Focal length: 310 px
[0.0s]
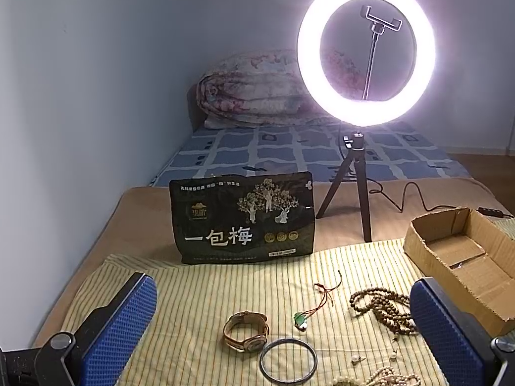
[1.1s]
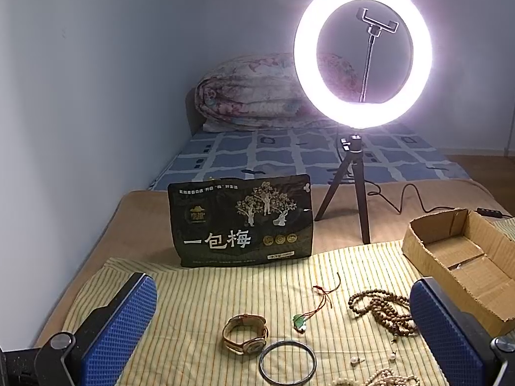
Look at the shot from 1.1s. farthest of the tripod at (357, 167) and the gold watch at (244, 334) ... tripod
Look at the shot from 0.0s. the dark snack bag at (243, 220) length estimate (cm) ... 23.5
